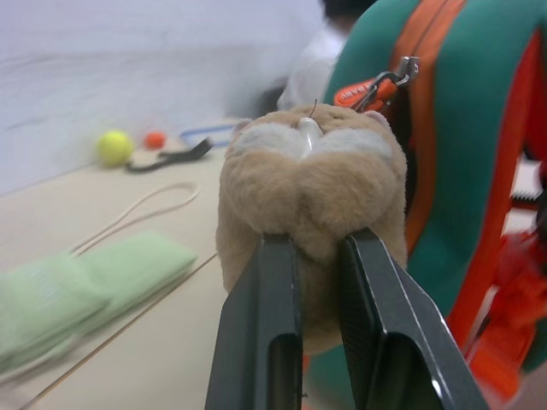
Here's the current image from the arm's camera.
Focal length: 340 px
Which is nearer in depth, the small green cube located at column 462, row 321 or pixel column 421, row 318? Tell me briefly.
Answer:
The camera can't see the small green cube from here.
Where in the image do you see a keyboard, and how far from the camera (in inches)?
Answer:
This image doesn't seem to have a keyboard in it.
